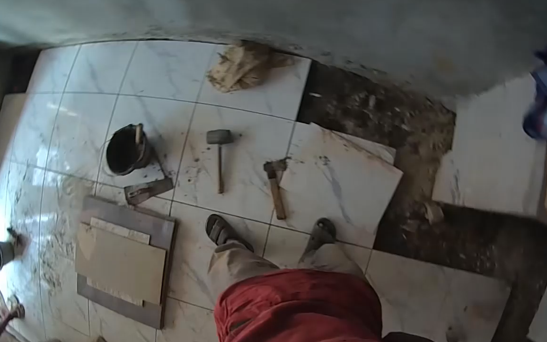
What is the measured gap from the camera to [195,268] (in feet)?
4.63

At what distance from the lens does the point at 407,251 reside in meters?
1.34

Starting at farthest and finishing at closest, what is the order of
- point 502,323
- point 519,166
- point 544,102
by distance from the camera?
point 502,323, point 519,166, point 544,102

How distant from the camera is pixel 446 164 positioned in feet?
4.21

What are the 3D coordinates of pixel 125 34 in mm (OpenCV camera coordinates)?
(-855, -831, 1410)

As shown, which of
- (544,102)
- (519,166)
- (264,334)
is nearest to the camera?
(264,334)

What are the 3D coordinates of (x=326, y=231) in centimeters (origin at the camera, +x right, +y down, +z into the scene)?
(24.7, 28.2, 132.9)

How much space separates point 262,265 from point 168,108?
109.5 centimetres

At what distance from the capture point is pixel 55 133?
1642 millimetres

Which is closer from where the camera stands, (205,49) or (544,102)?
(544,102)

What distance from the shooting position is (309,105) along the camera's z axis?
4.708 ft

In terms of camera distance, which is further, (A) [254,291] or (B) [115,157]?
(B) [115,157]

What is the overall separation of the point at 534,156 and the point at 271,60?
4.034ft

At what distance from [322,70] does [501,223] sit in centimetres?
136.6

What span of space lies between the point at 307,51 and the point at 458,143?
85.4cm

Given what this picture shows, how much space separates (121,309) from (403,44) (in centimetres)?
197.8

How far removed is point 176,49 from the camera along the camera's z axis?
1.54 meters

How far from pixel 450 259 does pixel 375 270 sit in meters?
0.46

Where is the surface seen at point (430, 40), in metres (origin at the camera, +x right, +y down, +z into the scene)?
(0.572, -0.528, 0.911)

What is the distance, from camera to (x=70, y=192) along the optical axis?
1.55 metres

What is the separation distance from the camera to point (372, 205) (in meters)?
1.34

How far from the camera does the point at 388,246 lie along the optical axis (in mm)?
1341
